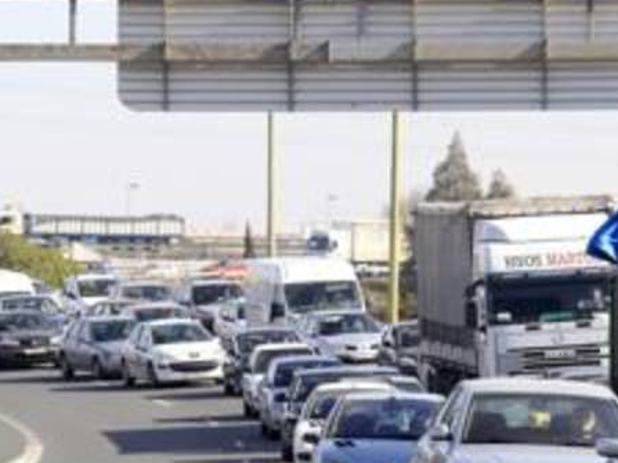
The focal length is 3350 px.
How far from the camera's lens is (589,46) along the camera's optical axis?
40.8 m

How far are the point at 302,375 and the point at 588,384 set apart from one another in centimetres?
2400

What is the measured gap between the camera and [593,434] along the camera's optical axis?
90.6 feet

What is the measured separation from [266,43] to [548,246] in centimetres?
777

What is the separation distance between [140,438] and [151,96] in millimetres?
18480

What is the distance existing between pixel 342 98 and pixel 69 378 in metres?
37.7

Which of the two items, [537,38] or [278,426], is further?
[278,426]

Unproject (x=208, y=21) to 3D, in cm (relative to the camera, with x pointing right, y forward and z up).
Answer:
(-125, 4164, 261)

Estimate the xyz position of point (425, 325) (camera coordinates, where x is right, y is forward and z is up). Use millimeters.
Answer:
(1882, 54197, -1523)

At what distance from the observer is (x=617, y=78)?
41.1 m

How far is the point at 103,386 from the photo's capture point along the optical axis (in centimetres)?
7586

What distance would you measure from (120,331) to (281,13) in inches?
1412

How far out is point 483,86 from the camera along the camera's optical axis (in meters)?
41.5

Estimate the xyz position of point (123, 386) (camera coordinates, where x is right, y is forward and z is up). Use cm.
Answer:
(-418, 7560, -350)

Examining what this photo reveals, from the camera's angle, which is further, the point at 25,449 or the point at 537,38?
the point at 25,449

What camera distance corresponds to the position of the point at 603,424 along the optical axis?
90.9 feet

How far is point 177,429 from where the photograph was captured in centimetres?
6184

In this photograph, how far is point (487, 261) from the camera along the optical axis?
4748 cm

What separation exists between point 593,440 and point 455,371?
23391 millimetres

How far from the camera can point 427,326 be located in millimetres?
53851

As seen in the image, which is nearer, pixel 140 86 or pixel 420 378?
pixel 140 86
